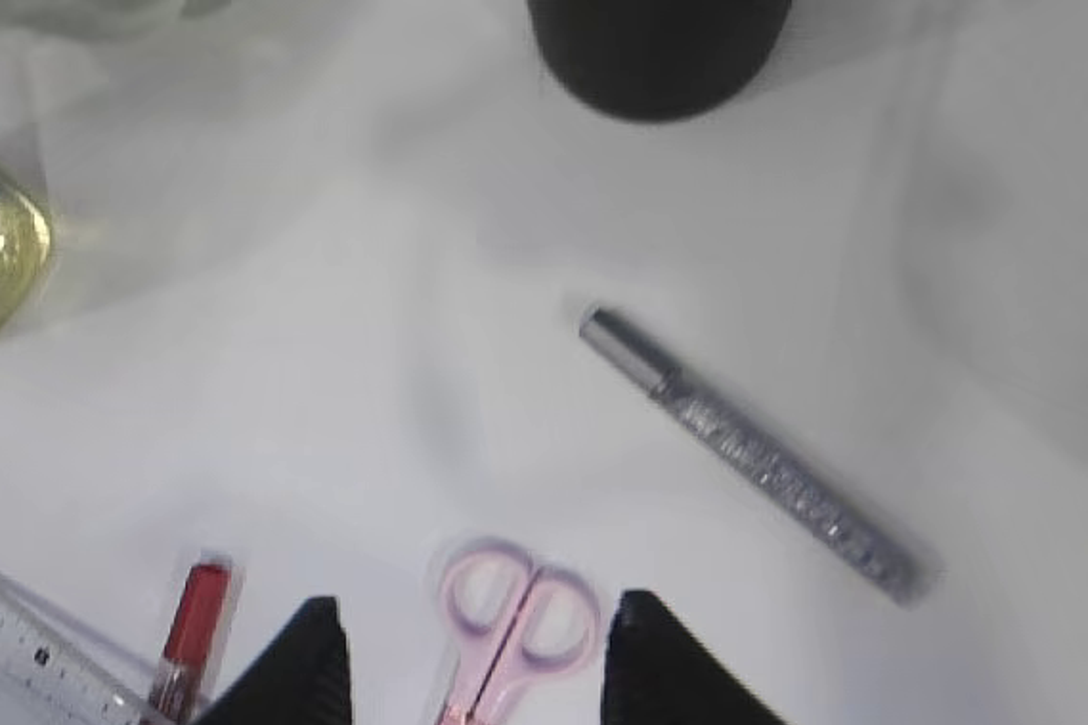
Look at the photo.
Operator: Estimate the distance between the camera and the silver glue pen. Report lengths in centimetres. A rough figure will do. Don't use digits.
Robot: Twenty-nine centimetres
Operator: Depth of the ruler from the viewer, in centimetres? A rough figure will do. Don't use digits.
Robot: Thirty-three centimetres
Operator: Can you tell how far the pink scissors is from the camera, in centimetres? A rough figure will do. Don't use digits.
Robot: Thirty-one centimetres
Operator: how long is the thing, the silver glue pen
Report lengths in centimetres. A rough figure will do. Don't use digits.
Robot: Thirteen centimetres
